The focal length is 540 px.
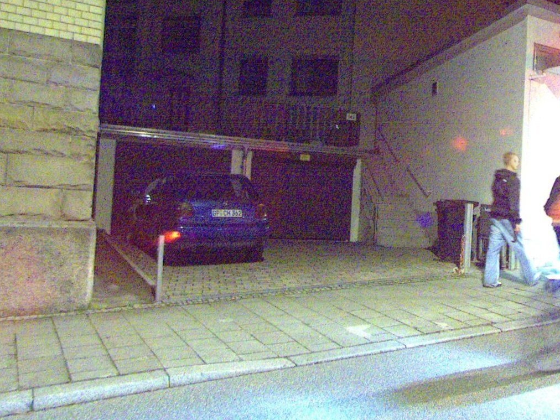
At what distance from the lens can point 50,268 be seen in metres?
5.72

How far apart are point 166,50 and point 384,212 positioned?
35.9 ft

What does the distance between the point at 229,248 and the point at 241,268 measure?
198 cm

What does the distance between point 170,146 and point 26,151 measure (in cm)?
703

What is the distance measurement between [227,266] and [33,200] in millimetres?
3112

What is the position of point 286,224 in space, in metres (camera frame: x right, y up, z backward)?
(0.20, -0.35, -13.35)

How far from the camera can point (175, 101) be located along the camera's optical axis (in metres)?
12.7

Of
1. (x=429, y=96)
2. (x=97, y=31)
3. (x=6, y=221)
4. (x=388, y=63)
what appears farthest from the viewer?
(x=388, y=63)

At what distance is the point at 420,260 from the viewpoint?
353 inches

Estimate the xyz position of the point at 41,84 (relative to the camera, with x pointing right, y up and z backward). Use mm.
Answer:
(-2346, 1200, -5650)

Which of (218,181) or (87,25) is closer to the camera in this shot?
(87,25)

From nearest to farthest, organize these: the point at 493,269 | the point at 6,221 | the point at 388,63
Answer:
1. the point at 6,221
2. the point at 493,269
3. the point at 388,63

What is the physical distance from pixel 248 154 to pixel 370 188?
11.3ft

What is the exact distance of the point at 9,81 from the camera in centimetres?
555

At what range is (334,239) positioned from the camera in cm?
1257

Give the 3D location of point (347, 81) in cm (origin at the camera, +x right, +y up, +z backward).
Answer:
(226, 412, -1785)

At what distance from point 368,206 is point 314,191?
1.45 m

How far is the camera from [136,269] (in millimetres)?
7693

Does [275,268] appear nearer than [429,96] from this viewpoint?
Yes

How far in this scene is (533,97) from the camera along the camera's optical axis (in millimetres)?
8587

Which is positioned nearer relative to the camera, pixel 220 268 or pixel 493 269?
pixel 493 269

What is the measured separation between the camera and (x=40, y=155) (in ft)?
18.6

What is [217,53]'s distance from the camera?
19.4 m
